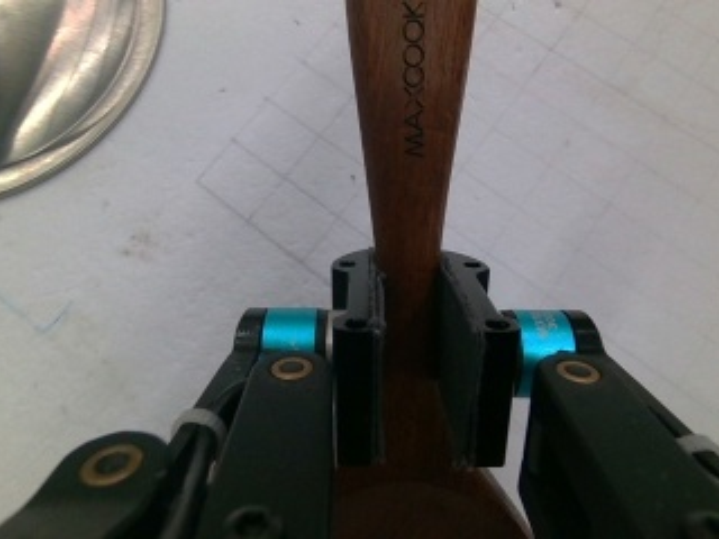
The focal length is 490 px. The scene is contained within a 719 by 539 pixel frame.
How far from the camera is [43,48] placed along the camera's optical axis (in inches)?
6.97

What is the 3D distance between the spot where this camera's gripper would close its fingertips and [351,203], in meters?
0.06

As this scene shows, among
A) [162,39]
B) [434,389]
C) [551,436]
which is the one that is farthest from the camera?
[162,39]

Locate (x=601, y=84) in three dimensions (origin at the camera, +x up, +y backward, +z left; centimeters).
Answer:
(6.7, -17.5, -8.7)

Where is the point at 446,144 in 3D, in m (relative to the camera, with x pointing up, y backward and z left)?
(0.021, -0.081, -0.014)

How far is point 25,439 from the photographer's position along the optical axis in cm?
15.2

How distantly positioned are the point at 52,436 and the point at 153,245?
0.07 meters

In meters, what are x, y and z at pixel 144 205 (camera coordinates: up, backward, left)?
(0.022, -0.169, 0.074)

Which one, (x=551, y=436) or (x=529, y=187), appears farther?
(x=529, y=187)

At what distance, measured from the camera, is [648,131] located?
6.72 inches

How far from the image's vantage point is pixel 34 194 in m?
0.17

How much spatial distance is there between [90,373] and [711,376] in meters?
0.20

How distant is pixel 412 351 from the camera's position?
96 millimetres

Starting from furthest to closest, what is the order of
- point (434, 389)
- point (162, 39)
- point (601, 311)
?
point (162, 39) > point (601, 311) > point (434, 389)

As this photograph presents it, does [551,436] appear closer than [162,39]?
Yes

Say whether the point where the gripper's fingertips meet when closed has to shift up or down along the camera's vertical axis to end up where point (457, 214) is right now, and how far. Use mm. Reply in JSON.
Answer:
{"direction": "up", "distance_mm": 26}

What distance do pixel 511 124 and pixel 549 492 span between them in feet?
0.45

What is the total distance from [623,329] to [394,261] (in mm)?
103

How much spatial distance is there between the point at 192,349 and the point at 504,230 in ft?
0.36

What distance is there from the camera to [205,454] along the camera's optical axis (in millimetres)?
58

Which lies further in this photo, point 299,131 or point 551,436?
point 299,131

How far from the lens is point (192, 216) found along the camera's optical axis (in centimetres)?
16.7

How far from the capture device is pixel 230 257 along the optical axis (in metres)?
0.16

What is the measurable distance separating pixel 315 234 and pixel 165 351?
0.06m

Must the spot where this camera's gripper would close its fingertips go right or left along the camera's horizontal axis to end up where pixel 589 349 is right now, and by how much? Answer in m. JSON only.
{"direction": "right", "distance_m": 0.026}

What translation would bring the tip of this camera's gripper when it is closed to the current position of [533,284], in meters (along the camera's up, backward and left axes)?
(0.003, -0.046, -0.047)

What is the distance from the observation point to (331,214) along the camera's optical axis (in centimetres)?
16.6
